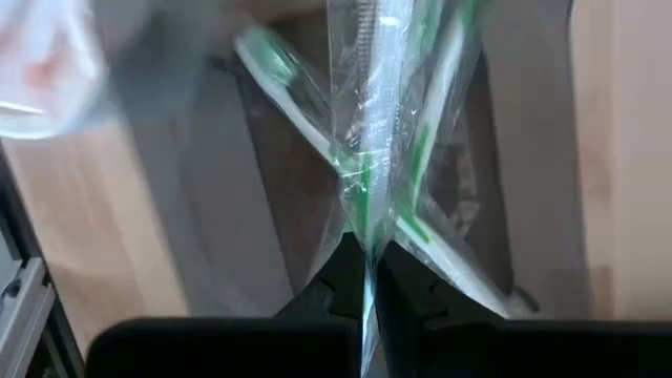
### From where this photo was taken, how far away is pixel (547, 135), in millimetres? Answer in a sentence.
Along the camera's viewing axis, pixel (547, 135) is 167 millimeters out.

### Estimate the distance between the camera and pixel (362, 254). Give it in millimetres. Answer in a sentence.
Relative to the camera, pixel (362, 254) sits at a depth of 88 millimeters.

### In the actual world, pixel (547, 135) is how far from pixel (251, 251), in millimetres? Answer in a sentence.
Going straight from pixel (547, 135) to pixel (251, 251) covers 166 millimeters.

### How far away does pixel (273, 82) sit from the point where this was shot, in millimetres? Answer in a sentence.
By my estimate, pixel (273, 82) is 166 millimeters from the camera.

